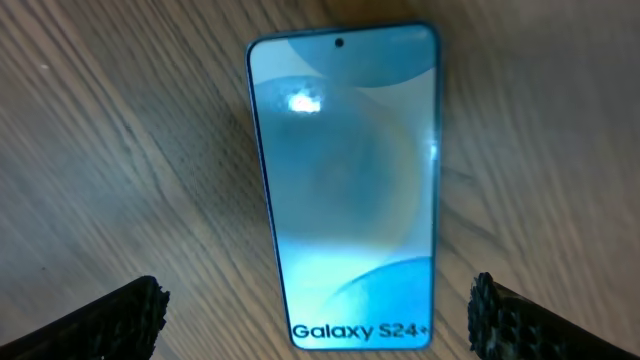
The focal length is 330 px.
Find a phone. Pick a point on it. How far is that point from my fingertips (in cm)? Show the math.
Where the fingertips would meet: at (317, 295), depth: about 9.5 cm
Phone: at (345, 89), depth: about 13.0 cm
Ahead = object depth - fingertip depth = 13.0 - 9.5 = 3.5 cm
Right of the fingertips: about 1.1 cm
Down from the fingertips: about -7.0 cm
Distance = sqrt(ahead^2 + right^2 + down^2) = sqrt(3.5^2 + 1.1^2 + (-7.0)^2) = 7.9 cm
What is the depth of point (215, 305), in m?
0.181
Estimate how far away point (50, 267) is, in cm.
18.0
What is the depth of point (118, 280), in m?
0.180
